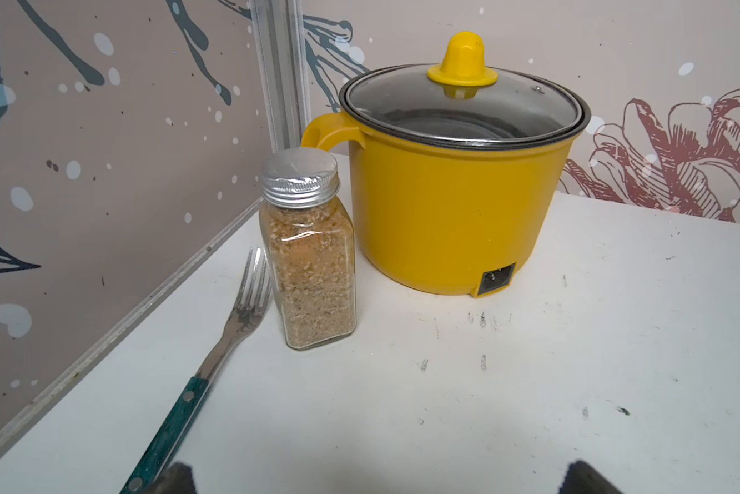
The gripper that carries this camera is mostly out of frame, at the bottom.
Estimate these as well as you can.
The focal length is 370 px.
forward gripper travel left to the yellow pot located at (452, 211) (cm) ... 16.5
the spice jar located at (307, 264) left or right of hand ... left
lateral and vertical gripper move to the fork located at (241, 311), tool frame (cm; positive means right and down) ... -9.9, 6.3
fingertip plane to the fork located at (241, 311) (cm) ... 16.9
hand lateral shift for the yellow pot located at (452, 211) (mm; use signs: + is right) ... 48
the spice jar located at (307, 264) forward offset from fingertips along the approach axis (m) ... 0.125
